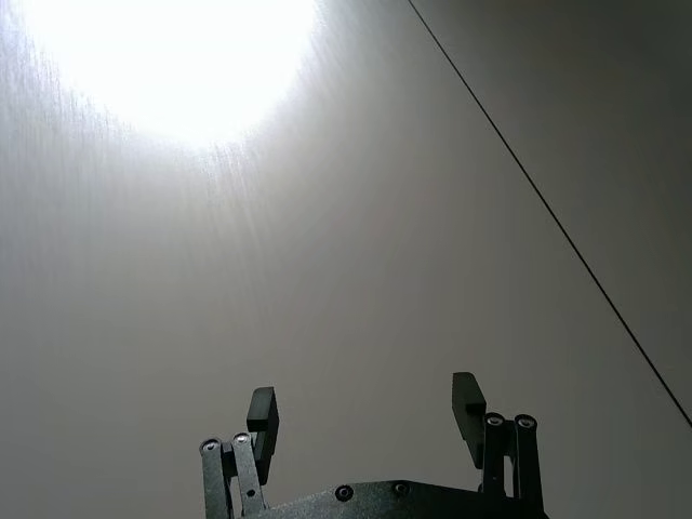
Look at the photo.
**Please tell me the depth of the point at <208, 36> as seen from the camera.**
26.8 inches

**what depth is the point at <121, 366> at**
16.4 inches

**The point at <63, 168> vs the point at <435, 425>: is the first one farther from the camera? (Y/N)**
Y

